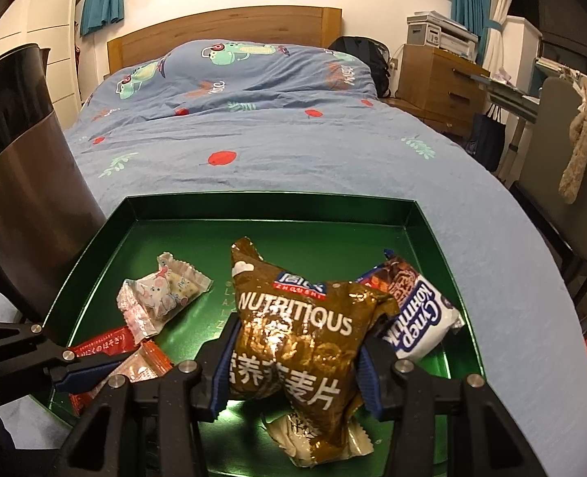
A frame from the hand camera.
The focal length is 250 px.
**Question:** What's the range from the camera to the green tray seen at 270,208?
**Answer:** It's about 0.231 m away.

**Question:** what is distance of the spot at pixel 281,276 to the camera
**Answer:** Around 0.104 m.

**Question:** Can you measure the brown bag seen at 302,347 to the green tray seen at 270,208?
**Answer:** About 0.167 m, straight-line.

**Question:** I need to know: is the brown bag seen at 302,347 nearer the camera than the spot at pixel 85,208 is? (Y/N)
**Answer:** Y

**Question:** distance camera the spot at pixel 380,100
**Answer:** Somewhere near 1.258 m.

